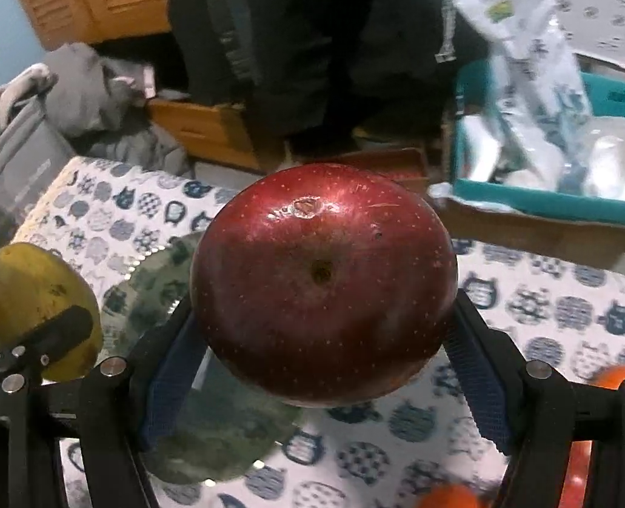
(1) I need to know if the point at (8, 175) is closer than 0.2 meters to the camera. Return a boolean.
Solution: False
(2) Let me know how far beyond the point at (93, 349) the point at (165, 278) sits along the viewing direction. A rough figure will do. Reply in plain English.
Solution: The range offset of the point at (165, 278) beyond the point at (93, 349) is 0.24 meters.
(3) Camera distance of the point at (170, 80)? A rough figure will do. Reply in plain English.
Solution: The camera sees the point at (170, 80) at a depth of 0.91 meters.
